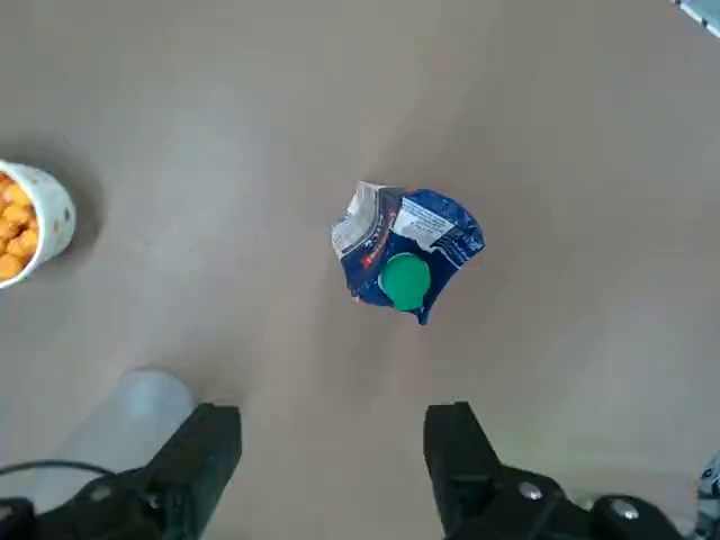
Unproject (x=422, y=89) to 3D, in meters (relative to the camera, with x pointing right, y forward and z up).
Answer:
(0.059, 0.437, 0.187)

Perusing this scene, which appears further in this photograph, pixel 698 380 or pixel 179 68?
pixel 698 380

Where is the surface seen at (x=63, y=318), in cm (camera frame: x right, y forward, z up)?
(-30.7, 44.1, -4.5)

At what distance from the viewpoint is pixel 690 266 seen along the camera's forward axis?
1.711 ft

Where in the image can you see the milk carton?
(405,257)

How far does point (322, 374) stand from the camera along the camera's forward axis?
1.608ft

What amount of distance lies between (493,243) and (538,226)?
5.5 cm

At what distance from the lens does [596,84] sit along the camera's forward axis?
1.506 feet

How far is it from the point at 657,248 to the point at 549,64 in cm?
25.0

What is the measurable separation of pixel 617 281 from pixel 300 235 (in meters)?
0.374

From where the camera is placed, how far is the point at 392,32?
42.2 cm

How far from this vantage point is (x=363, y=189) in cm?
43.2

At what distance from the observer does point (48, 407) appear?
0.459m

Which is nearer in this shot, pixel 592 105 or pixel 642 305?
pixel 592 105

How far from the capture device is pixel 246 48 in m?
0.408

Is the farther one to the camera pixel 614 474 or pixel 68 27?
pixel 614 474

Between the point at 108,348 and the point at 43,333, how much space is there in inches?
2.51

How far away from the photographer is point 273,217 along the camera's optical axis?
0.446m
